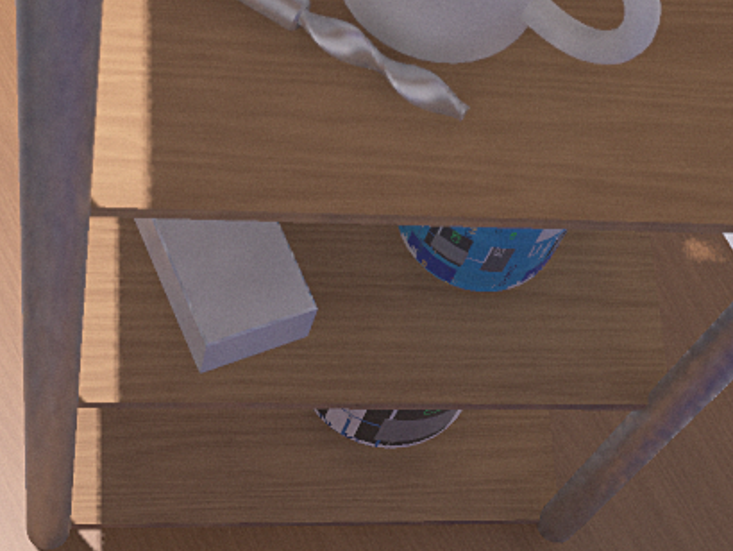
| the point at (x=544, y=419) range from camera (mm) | 844 |
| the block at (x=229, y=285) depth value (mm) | 636 |
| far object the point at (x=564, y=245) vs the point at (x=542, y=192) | point at (x=564, y=245) |
